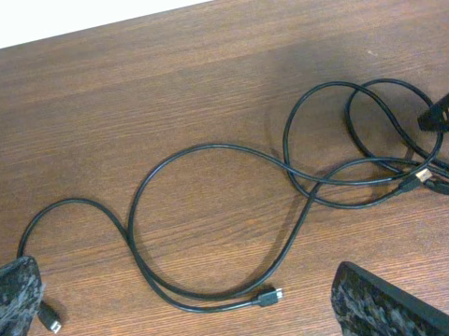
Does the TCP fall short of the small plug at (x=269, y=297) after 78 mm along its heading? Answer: yes
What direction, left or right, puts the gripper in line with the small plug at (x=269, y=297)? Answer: right
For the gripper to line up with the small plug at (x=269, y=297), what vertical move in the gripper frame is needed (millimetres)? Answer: 180 mm down
